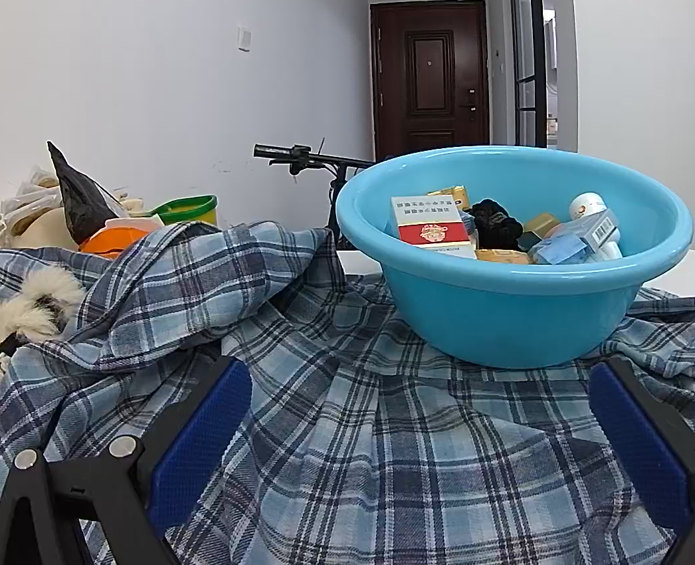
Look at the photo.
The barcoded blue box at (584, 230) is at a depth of 11 inches.
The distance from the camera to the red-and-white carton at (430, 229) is 11 inches.
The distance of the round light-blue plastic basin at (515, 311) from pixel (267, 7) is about 62 inches.
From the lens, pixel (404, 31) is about 128 inches away.
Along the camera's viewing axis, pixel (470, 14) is 119 inches out.
